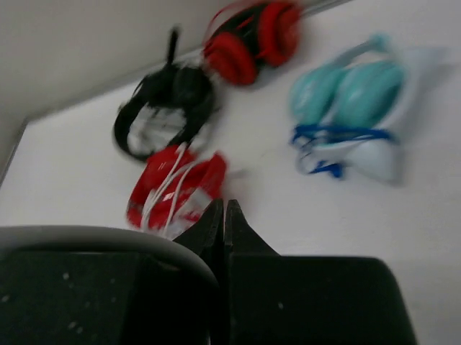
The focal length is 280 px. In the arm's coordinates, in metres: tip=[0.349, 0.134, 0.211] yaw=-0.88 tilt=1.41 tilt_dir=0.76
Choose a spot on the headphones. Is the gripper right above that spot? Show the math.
Headphones: pixel (260, 35)
Going straight down, the gripper lands at: (311, 271)
Offset right in the image ≈ -0.012 m
Offset up in the image ≈ 0.303 m
Image right, in the arm's axes = (cos(yaw), sin(yaw)) = (cos(-0.88), sin(-0.88)) = (0.637, -0.771)
Image up, in the arm's axes = (-sin(yaw), cos(yaw)) = (0.771, 0.637)
Move = offset right × image right + offset up × image up = -0.012 × (0.637, -0.771) + 0.303 × (0.771, 0.637) = (0.226, 0.202) m
Goal = tip + move = (0.349, 0.134) + (0.226, 0.202) = (0.575, 0.336) m
Distance to move = √(0.226² + 0.202²) = 0.303 m
Lined up (within 0.02 m)? 0.303 ≥ 0.02, so no
